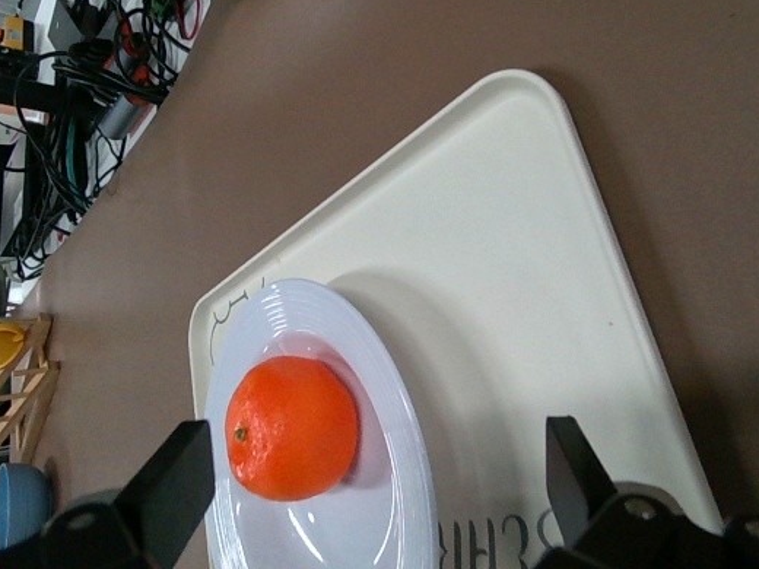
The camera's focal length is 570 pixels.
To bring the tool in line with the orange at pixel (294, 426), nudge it left.
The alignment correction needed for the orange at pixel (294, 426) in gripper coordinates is 4.9cm left and 5.5cm down.
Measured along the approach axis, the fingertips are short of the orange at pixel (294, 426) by 11.0cm.
